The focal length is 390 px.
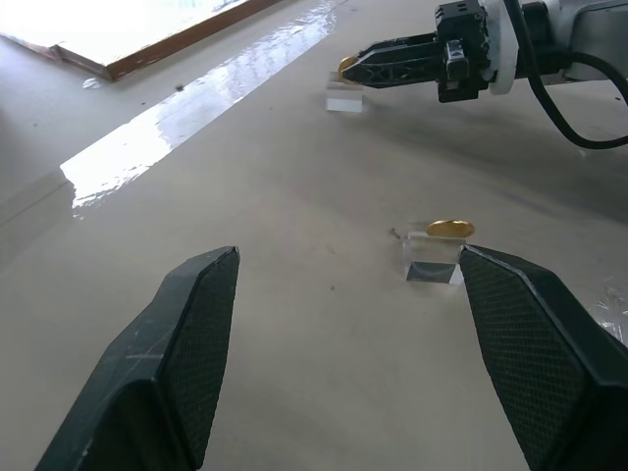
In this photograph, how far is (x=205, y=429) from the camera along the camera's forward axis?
7.2 centimetres

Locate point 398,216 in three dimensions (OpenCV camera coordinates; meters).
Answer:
(0.049, -0.011, 0.224)

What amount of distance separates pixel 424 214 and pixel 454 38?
4.54 inches

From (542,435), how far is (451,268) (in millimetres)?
133

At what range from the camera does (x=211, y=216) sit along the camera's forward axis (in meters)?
0.223

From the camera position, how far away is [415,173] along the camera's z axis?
25.2cm

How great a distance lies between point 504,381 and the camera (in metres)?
0.079

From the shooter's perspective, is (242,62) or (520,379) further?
(242,62)

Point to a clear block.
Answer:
(345, 95)

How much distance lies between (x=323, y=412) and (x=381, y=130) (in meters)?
0.207

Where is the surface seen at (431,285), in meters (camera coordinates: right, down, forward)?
(0.057, 0.025, 0.191)

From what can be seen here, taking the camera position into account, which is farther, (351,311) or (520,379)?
(351,311)

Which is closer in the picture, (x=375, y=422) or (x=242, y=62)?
(x=375, y=422)

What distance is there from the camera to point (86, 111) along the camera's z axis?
11.60 inches

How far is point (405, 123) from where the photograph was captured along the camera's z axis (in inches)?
11.48

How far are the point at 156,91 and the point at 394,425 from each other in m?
0.304

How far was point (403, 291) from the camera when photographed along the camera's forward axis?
0.617 feet

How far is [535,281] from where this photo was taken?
0.240 feet
